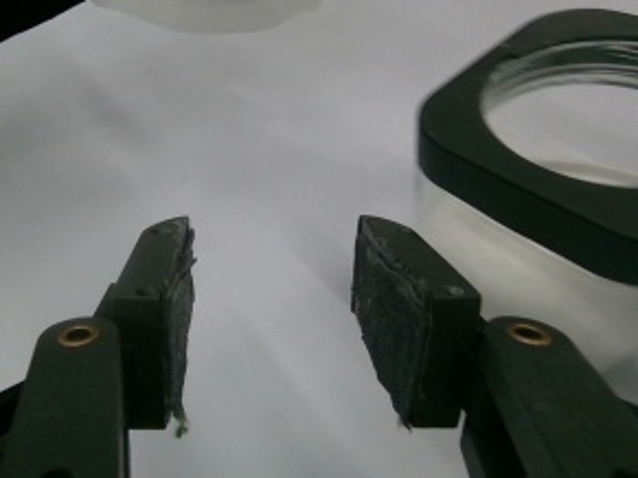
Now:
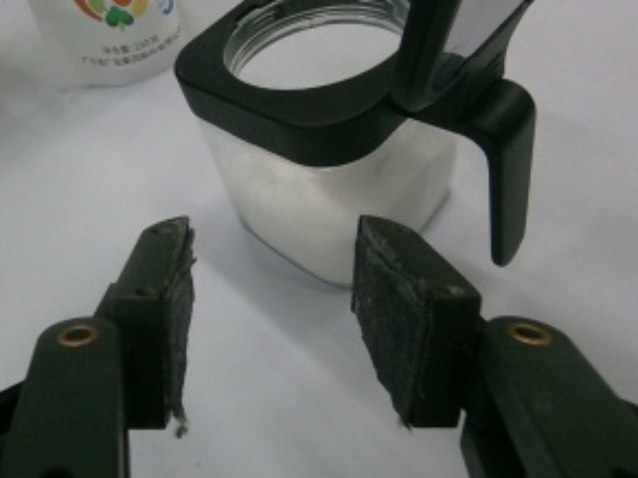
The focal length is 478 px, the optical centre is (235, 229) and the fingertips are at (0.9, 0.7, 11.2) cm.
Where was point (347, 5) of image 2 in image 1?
[631, 66]
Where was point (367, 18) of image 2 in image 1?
out of view
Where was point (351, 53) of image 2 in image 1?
[615, 121]
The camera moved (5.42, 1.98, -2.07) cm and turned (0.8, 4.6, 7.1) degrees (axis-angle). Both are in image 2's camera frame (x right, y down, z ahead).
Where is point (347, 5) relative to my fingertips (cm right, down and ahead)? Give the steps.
Same point in image 1: (631, 66)
Lens distortion: small
With the camera's turn undone = (631, 66) rotated by (-0.8, -4.6, -7.1) degrees = (548, 40)
Shift in x = 548 − 347 = 201 px
Pixels from centre = 548 − 235 = 313 px
Depth = (focal length × move right − pixels from centre × move ahead) ÷ shift = (478 × 5.42 − 313 × (-2.07)) ÷ 201 = (2590.76 − (-647.91)) ÷ 201 = 3238.67 ÷ 201 = 16.1 cm
Right of the camera = (x − centre x) × depth ÷ focal length = (347 − 235) × 16.1 ÷ 478 = 3.8 cm
Down from the camera = (y − centre y) × depth ÷ focal length = (5 − 229) × 16.1 ÷ 478 = -7.5 cm
Offset = (right, down, depth) − fingertips = (3.8, -7.5, 16.1) − (0.9, 0.7, 11.2) = (2.9, -8.2, 4.9) cm
Would the fingertips close on that exact spot? no
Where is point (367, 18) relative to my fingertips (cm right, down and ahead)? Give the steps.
Same point in image 1: out of view, so can't triangulate
Depth ≈ 15.7 cm
Right of the camera = (x − centre x) × depth ÷ focal length = (367 − 235) × 15.7 ÷ 478 = 4.3 cm
Down from the camera = (y − centre y) × depth ÷ focal length = (18 − 229) × 15.7 ÷ 478 = -6.9 cm
Offset = (right, down, depth) − fingertips = (4.3, -6.9, 15.7) − (0.9, 0.7, 11.2) = (3.4, -7.6, 4.5) cm
Would the fingertips close on that exact spot? no
